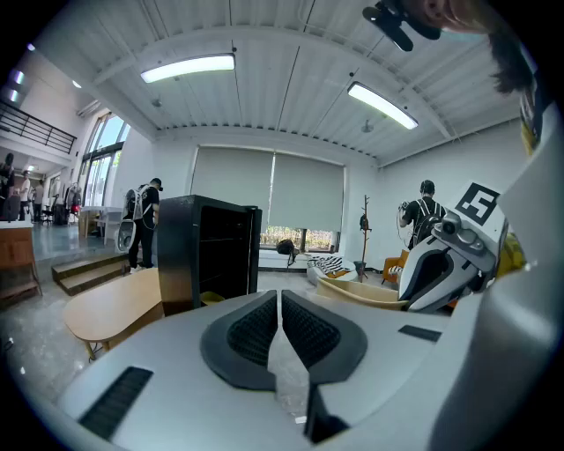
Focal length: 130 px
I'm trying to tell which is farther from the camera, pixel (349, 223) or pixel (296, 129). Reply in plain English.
Pixel (349, 223) is further away.
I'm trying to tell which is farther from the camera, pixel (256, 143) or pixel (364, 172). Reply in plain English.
Pixel (364, 172) is further away.
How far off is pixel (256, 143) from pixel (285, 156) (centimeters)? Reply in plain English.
I get 65 centimetres.
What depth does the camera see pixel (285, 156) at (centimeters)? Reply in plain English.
Pixel (285, 156) sits about 253 centimetres away.
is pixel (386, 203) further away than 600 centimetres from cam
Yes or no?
No.
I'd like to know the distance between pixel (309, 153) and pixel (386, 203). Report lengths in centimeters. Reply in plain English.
Roughly 221 centimetres.
